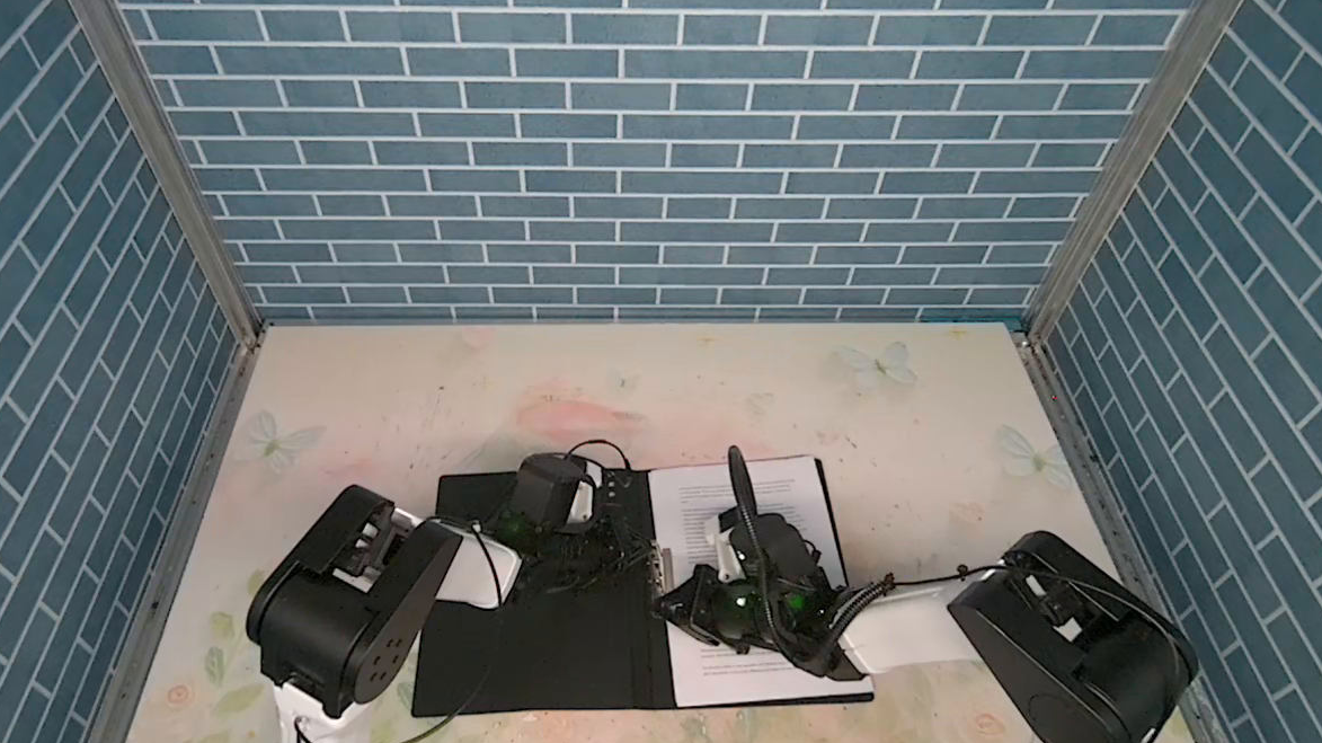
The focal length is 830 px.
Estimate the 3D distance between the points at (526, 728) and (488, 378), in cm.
49.3
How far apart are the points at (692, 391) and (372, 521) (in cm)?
64.1
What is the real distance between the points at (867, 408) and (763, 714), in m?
0.470
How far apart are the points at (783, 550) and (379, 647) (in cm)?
39.3
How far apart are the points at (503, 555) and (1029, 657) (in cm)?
41.9
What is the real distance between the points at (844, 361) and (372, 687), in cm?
86.6
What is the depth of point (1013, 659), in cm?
50.7
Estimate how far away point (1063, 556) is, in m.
0.553
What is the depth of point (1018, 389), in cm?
119.4
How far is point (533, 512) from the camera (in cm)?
81.5
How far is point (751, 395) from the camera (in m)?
1.165
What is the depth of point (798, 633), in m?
0.742
